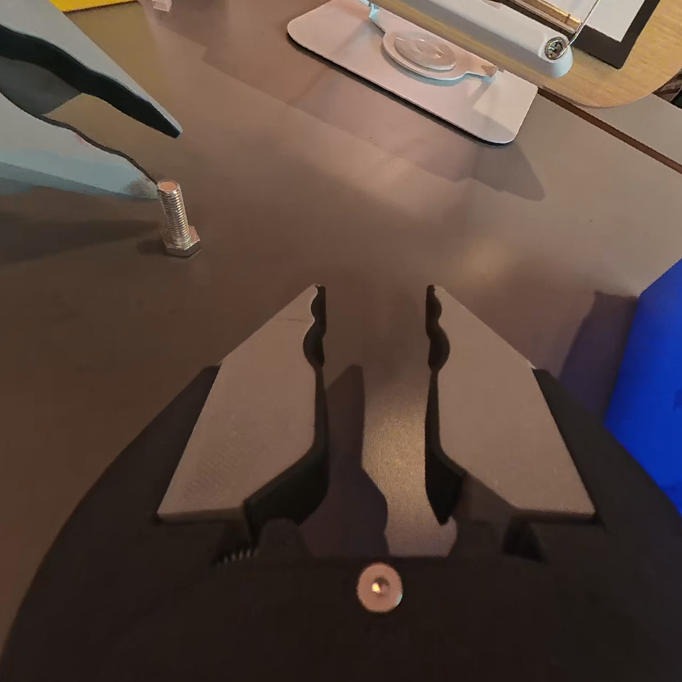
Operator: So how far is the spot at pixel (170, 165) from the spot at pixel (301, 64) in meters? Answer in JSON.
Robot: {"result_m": 0.166}
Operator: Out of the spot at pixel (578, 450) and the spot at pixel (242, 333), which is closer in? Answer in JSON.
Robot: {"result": "spot at pixel (578, 450)"}
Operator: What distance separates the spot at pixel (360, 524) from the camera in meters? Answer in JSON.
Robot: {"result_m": 0.156}
